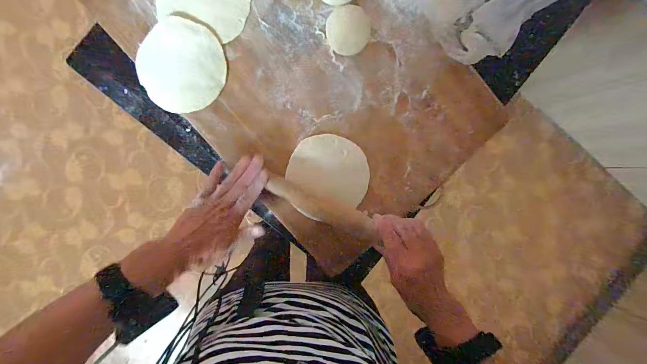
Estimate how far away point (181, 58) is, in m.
0.421
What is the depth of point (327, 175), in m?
0.440
